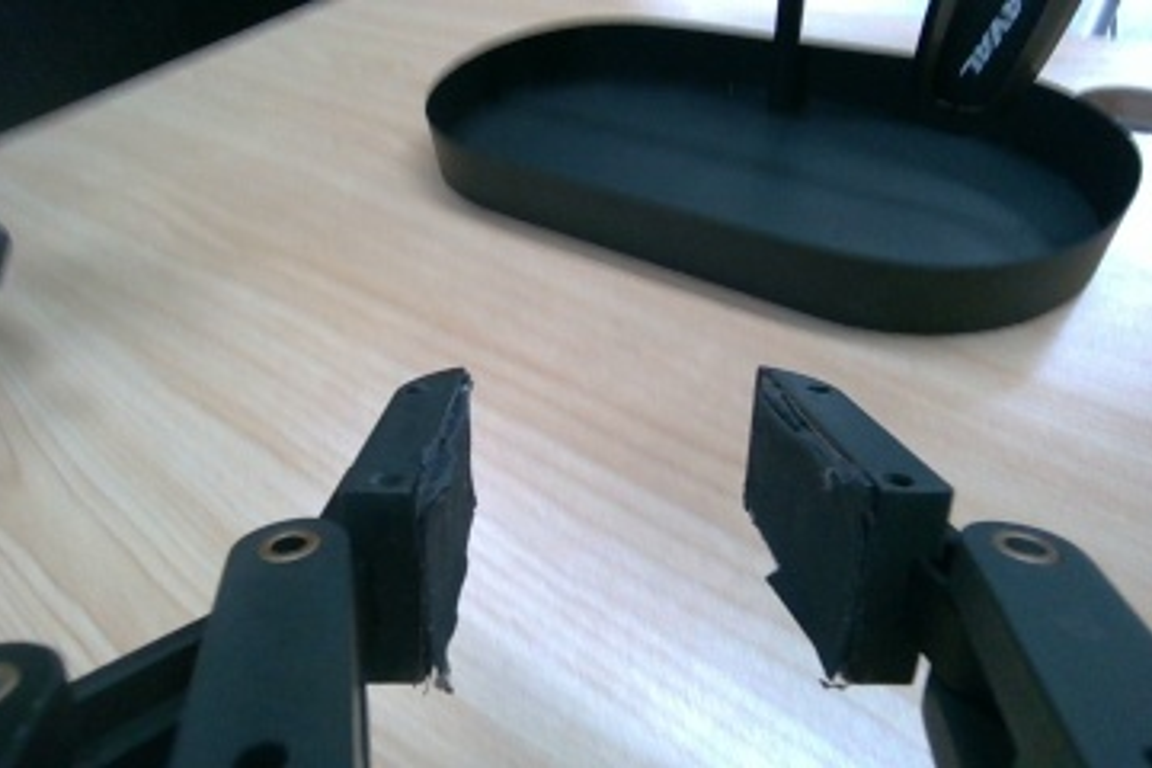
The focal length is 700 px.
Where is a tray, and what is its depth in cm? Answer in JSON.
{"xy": [894, 222], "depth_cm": 27.6}
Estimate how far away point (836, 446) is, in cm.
8.0
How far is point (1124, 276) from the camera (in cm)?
24.3
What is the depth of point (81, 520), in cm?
21.5
